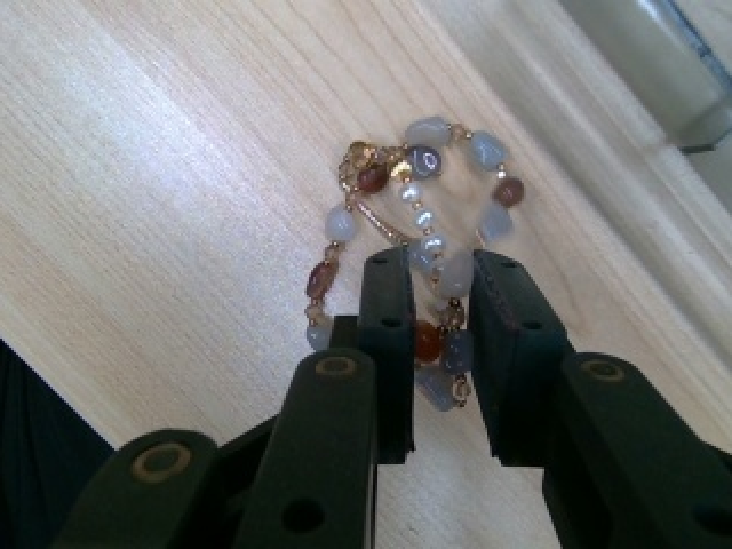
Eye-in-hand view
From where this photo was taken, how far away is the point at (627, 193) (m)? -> Seen from the camera, the point at (627, 193) lies at a depth of 0.130m.
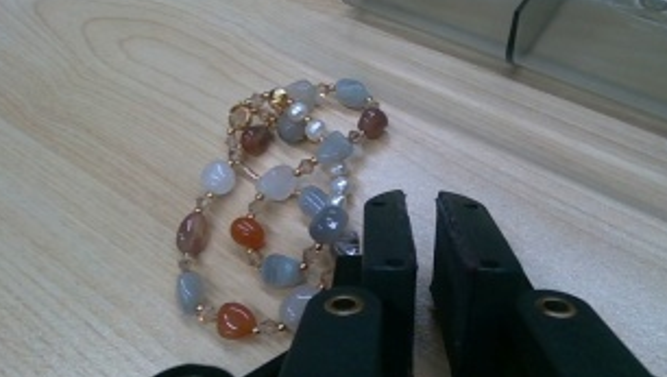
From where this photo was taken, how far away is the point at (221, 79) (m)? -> Seen from the camera, the point at (221, 79) lies at a depth of 0.162m.
